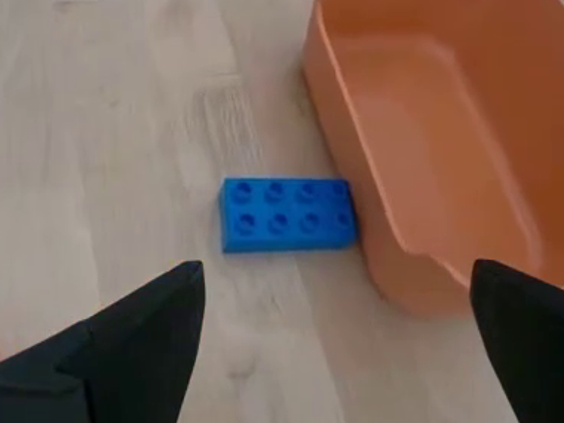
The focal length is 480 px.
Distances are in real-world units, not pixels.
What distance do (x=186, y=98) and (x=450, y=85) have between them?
176 millimetres

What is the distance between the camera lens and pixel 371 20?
0.970ft

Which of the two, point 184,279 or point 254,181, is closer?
point 184,279

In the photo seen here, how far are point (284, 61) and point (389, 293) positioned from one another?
15.0 centimetres

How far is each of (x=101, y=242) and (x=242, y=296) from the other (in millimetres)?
68

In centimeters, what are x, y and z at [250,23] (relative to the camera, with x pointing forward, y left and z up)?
(29.3, 2.0, 11.6)

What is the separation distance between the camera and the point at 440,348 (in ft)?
0.80

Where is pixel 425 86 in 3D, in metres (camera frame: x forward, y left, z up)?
(0.312, -0.094, 0.082)

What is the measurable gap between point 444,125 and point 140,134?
18.6 centimetres

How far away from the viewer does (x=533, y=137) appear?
283 mm

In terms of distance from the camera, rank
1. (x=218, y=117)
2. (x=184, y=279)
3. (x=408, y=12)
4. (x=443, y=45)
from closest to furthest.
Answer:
(x=184, y=279) → (x=218, y=117) → (x=408, y=12) → (x=443, y=45)

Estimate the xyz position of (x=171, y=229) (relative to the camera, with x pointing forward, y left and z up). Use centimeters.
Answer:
(22.9, 5.2, -0.8)

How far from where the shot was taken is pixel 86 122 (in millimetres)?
238

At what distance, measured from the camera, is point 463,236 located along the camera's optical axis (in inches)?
10.69

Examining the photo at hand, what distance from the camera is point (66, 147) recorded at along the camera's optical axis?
0.753 feet

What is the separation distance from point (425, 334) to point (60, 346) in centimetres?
20.9

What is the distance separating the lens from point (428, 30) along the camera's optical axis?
315mm

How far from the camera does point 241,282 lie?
0.23 m

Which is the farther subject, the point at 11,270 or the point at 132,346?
the point at 11,270

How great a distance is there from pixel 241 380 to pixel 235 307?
0.104ft

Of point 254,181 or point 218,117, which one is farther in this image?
point 218,117

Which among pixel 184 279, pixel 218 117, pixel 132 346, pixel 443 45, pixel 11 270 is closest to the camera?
pixel 132 346

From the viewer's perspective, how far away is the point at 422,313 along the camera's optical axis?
23.0 centimetres
